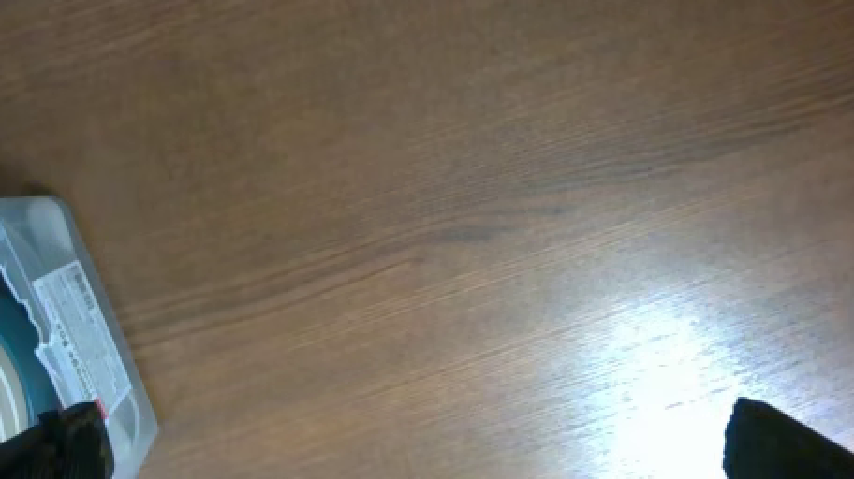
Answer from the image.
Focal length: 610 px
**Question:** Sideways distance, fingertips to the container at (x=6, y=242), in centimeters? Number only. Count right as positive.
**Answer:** -18.0

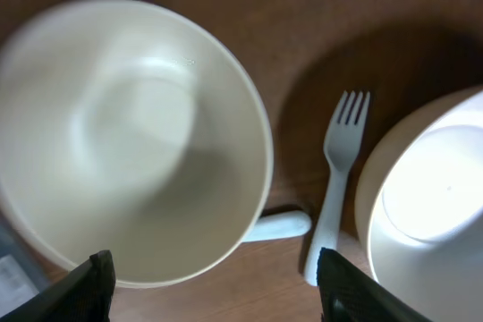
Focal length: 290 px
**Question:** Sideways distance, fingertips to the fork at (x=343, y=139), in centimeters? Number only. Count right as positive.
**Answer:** 10.1

